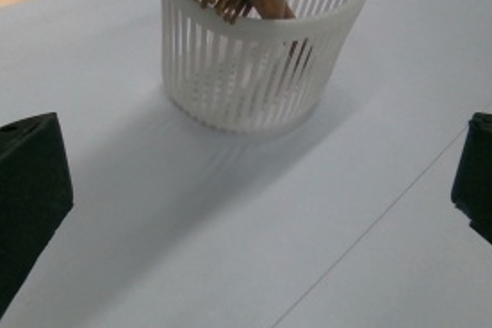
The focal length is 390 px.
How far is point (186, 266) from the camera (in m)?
0.201
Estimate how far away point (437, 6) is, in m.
0.417
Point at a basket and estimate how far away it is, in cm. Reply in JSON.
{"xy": [248, 68], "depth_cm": 20.6}
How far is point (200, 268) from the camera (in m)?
0.202
